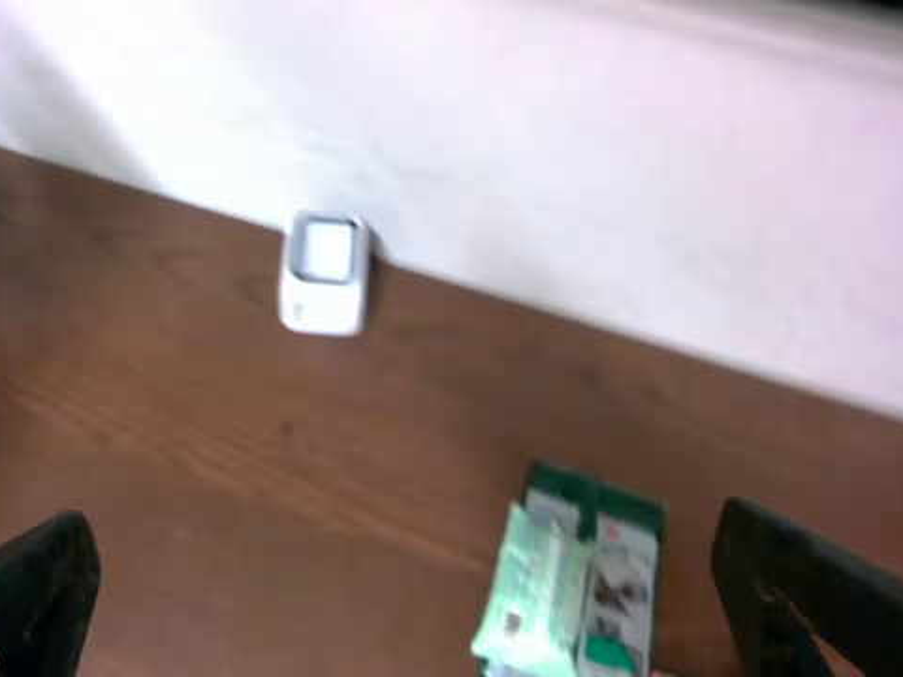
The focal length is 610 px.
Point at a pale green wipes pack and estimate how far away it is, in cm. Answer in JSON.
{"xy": [525, 636], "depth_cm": 50.2}
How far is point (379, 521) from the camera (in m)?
0.582
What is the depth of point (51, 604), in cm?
8.5
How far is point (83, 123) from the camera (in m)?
0.777
